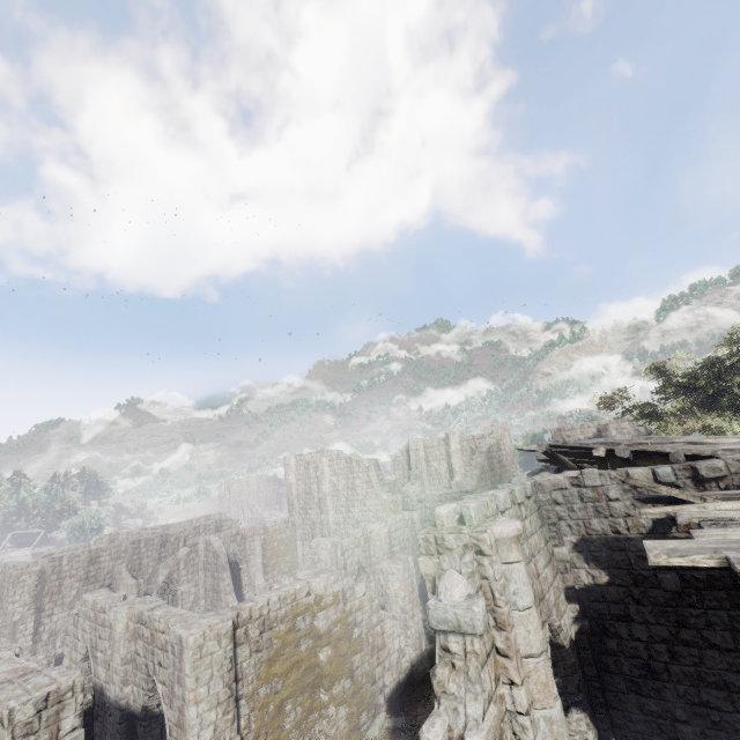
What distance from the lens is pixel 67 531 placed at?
259ft

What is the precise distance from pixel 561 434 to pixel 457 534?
24.7 metres

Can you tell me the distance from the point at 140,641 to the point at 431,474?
29.9 m

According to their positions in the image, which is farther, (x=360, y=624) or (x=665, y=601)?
(x=360, y=624)

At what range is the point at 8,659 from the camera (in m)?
9.98

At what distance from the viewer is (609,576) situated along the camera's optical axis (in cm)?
977

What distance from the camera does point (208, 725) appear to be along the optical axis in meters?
10.1

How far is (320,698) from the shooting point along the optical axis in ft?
43.3

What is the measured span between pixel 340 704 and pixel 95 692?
10209 millimetres

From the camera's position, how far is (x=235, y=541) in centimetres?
3192

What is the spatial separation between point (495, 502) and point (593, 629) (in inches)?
231

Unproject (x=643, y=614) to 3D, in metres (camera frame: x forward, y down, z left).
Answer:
(9.29, 6.14, -6.87)

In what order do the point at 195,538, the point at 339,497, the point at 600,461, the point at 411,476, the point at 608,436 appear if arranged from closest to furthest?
the point at 600,461
the point at 608,436
the point at 195,538
the point at 339,497
the point at 411,476

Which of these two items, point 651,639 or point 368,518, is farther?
point 368,518

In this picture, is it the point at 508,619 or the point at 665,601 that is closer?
the point at 508,619

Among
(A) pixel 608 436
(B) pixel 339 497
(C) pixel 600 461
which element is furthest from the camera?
(B) pixel 339 497

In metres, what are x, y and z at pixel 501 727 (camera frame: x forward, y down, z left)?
(5.09, 4.93, -1.81)

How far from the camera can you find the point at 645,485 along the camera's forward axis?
26.2 feet

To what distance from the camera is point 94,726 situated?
14.7 metres

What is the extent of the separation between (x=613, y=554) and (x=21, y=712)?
13838 millimetres

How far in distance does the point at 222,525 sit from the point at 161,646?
2545 cm

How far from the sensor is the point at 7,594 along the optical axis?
23.7 metres

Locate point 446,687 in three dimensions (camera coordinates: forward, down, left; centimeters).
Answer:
(530, 455, -110)
